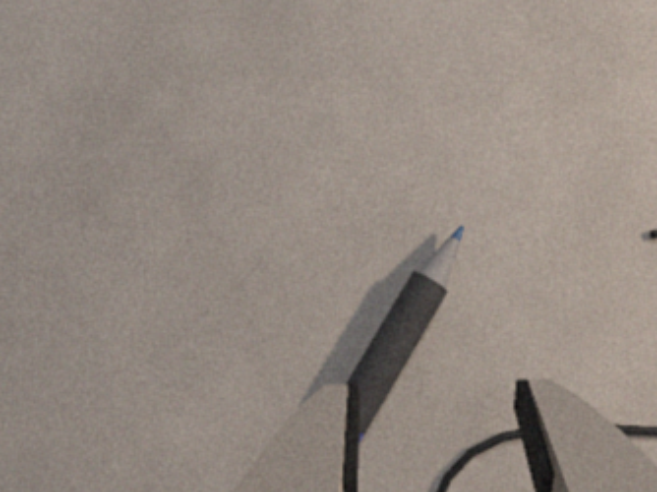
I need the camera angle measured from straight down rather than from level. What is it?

7 deg.

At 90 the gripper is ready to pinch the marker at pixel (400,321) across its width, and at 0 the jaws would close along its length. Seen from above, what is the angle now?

57 deg.

